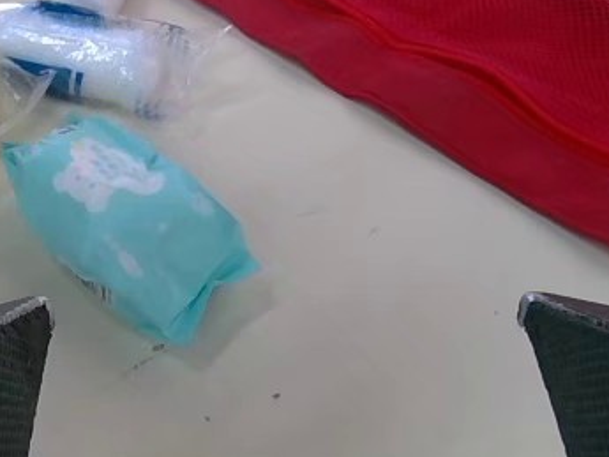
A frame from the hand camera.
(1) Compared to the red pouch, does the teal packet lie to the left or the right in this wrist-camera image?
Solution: Left.
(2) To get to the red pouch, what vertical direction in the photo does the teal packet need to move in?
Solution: Up.
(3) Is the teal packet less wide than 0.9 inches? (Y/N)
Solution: N.
